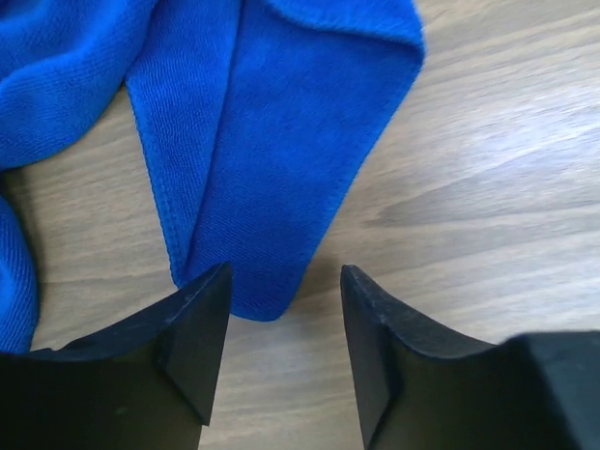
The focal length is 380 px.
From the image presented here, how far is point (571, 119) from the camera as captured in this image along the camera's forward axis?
0.477 ft

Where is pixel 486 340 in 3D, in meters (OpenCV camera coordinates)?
(0.080, 0.050, 0.161)

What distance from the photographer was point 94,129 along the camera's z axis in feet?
0.530

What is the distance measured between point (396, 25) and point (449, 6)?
0.024 m

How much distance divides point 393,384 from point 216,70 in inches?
5.21

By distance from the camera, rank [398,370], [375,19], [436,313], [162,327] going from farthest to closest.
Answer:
[436,313] > [375,19] > [162,327] > [398,370]

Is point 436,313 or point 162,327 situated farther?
point 436,313

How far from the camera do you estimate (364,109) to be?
5.87 inches

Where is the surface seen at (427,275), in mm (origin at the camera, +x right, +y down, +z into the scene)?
(54, 21, 159)

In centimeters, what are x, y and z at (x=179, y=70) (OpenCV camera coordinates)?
(-4.8, -6.1, 14.9)

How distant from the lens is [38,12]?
14.7cm

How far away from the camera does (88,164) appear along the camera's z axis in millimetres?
164

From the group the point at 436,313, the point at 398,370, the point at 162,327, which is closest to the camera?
the point at 398,370

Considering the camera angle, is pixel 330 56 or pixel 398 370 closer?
pixel 398 370

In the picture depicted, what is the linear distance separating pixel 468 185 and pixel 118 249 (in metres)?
0.153

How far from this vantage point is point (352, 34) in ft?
0.475

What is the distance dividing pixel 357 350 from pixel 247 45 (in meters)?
0.121

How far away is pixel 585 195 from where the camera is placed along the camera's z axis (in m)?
0.149

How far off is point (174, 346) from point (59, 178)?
125 mm

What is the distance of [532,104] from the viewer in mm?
146

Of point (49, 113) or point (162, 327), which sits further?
point (49, 113)

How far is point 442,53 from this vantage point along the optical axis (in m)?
0.146

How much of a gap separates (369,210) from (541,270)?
0.248 ft
